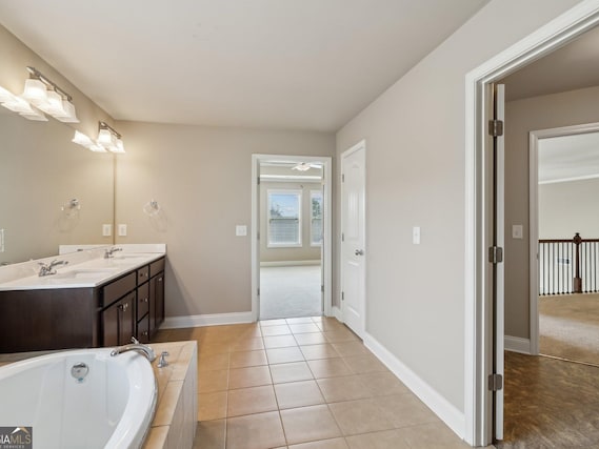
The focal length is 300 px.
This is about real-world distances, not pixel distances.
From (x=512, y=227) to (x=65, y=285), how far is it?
3.66m

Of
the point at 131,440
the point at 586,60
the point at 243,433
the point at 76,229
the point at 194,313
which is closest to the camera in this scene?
the point at 131,440

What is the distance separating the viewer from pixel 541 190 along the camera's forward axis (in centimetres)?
861

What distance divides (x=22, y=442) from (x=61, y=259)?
1.51 meters

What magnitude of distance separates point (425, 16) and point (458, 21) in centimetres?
21

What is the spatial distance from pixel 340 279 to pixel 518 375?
77.5 inches

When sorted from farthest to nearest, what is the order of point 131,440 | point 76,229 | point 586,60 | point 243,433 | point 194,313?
point 194,313, point 76,229, point 586,60, point 243,433, point 131,440

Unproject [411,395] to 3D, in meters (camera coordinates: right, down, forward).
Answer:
(0.81, 1.24, 2.18)

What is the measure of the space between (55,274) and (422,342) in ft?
8.84

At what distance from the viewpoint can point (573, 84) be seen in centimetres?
255

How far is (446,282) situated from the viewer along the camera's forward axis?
1.92 meters

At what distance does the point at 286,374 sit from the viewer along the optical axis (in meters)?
2.49

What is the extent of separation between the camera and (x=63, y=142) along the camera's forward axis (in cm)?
251

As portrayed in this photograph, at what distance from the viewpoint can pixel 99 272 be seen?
2333 mm

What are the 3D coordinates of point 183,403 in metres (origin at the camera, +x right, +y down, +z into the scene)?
(-0.56, 0.87, 1.47)

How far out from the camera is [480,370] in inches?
65.9

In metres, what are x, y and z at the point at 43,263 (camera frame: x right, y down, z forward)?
(-1.88, 0.29, 2.24)

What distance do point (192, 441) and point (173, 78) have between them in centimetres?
256

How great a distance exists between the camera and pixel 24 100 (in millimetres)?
2033

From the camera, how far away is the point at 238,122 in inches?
140

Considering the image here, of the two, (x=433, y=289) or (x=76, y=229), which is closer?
(x=433, y=289)

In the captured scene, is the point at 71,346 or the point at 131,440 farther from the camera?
the point at 71,346
